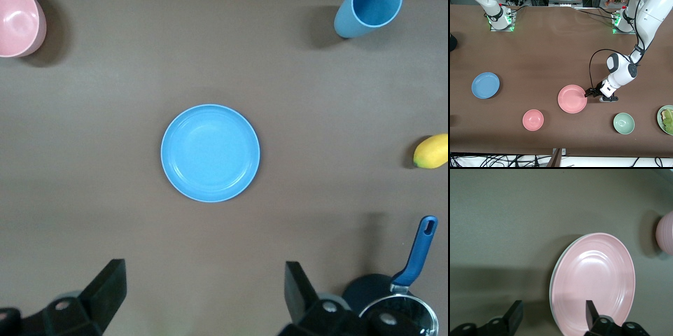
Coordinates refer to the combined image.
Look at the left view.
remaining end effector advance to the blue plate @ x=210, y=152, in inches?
16.0 in
